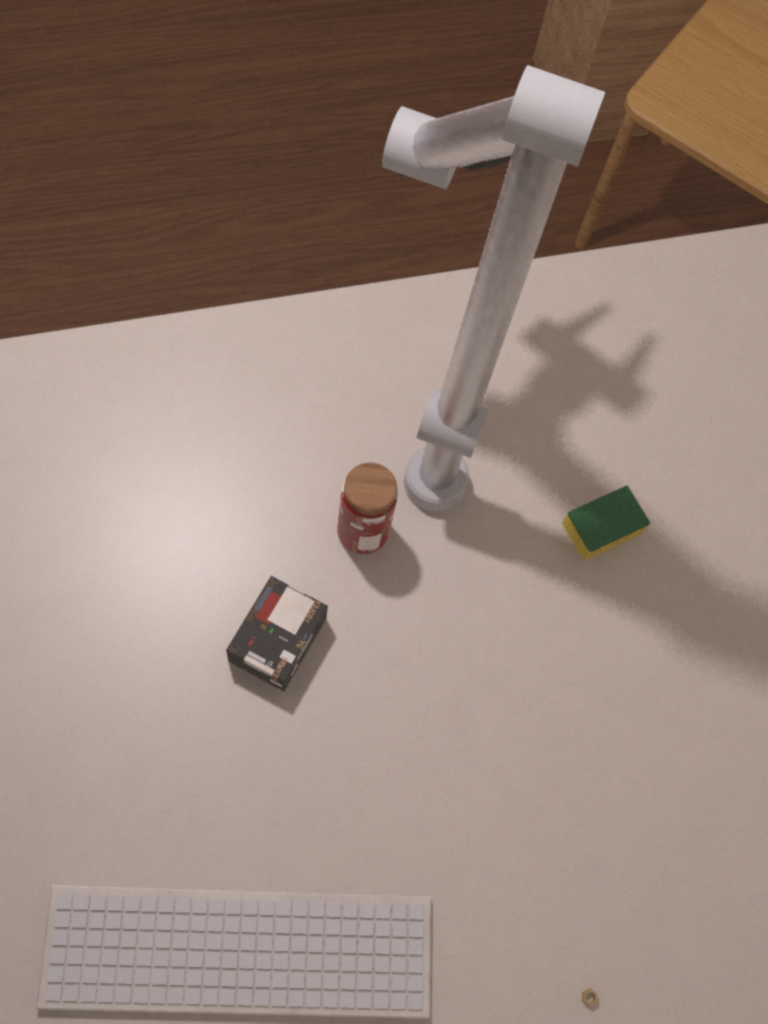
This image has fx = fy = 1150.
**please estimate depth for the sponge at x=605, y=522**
4.9 ft.

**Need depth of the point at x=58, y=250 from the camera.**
8.2 ft.

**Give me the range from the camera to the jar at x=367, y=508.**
4.5 ft.

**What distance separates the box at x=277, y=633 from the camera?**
4.6 ft.

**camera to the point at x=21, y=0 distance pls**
9.0 ft.

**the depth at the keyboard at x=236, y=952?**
4.3 ft.

